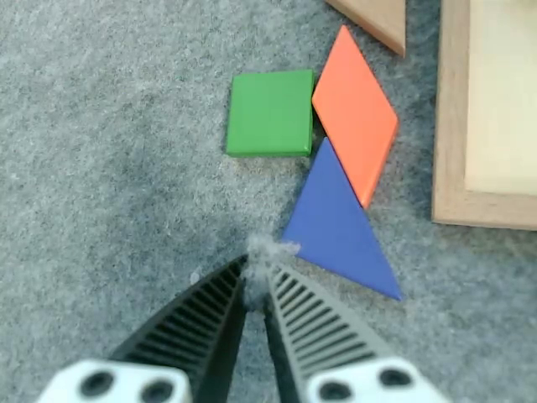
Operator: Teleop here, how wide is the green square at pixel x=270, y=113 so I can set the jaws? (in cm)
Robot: ~3.7 centimeters
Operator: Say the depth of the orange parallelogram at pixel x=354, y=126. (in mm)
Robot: ~143 millimeters
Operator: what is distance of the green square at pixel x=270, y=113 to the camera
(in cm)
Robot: ~15.6 centimeters
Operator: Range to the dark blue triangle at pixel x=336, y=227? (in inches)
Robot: ~5.4 inches
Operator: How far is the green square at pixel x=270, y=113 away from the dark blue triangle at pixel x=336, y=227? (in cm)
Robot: ~5.5 centimeters
